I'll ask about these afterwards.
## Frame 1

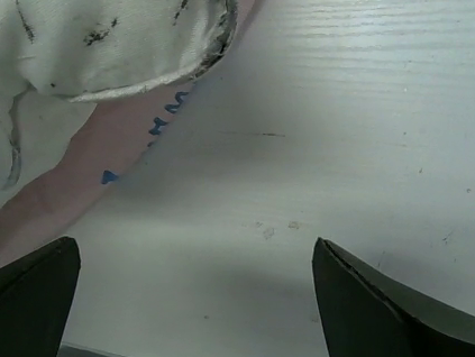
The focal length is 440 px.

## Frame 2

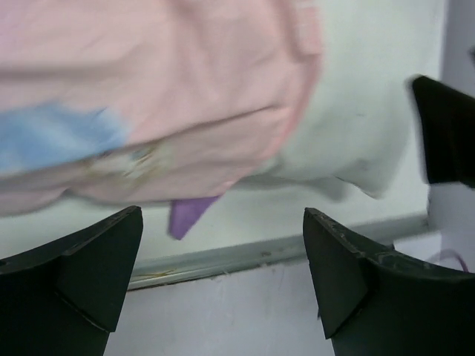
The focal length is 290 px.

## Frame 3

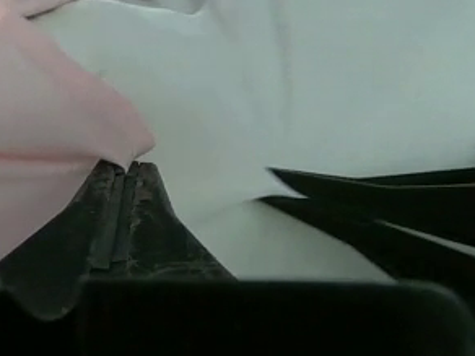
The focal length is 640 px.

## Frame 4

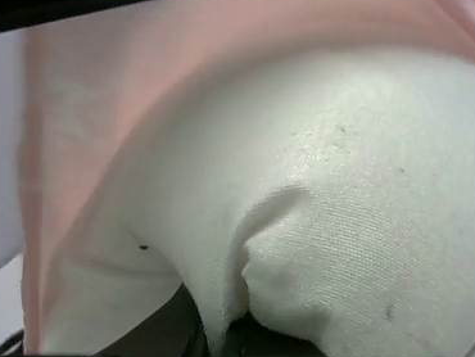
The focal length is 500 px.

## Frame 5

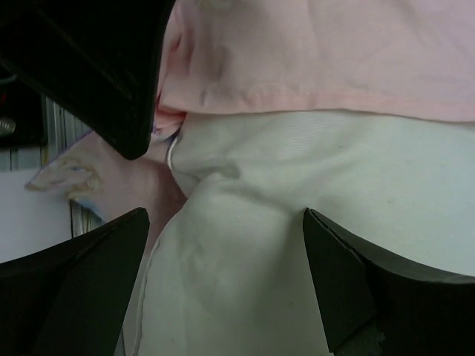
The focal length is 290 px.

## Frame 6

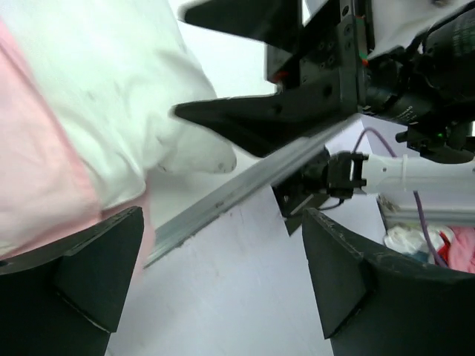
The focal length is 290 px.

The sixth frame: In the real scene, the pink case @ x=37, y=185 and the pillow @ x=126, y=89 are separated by 4.0 in, point to point.
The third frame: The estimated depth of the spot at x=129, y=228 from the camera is 4.0 in.
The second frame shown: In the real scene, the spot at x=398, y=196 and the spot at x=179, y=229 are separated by 18.9 in, point to point.
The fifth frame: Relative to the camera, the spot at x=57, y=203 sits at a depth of 11.9 in.
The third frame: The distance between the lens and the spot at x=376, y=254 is 7.1 in.
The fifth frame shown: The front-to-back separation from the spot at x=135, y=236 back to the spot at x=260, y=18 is 1.1 in.
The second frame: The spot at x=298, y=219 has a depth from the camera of 19.7 in.
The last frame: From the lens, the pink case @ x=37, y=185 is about 8.4 in away.
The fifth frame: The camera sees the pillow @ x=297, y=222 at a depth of 5.9 in.
